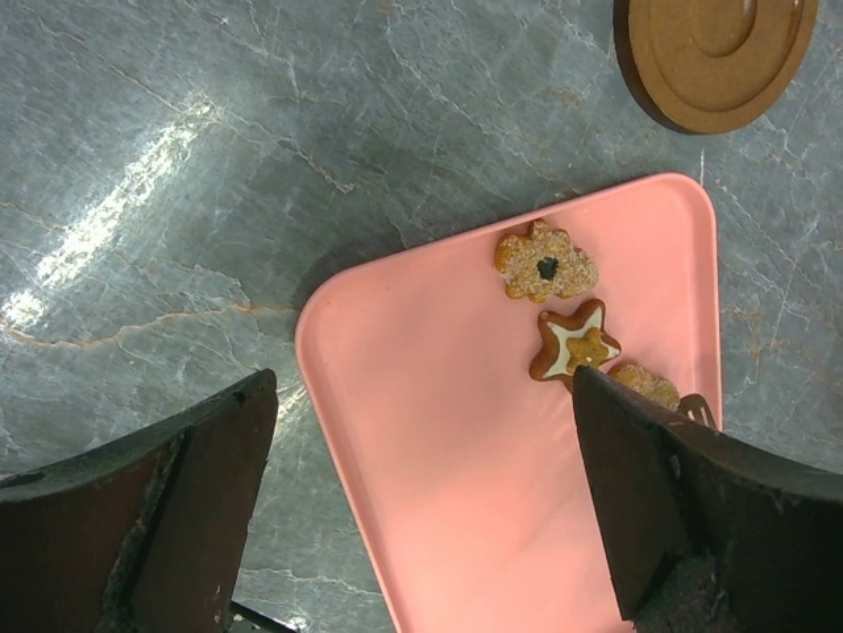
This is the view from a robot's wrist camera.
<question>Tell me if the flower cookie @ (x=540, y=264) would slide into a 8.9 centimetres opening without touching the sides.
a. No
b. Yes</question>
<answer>b. Yes</answer>
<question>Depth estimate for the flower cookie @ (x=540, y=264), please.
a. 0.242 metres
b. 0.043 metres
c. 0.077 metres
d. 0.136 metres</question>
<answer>a. 0.242 metres</answer>
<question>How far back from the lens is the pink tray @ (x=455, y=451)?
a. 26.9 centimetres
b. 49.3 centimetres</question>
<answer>a. 26.9 centimetres</answer>
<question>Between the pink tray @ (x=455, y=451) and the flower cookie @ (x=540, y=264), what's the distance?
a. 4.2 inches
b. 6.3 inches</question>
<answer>a. 4.2 inches</answer>
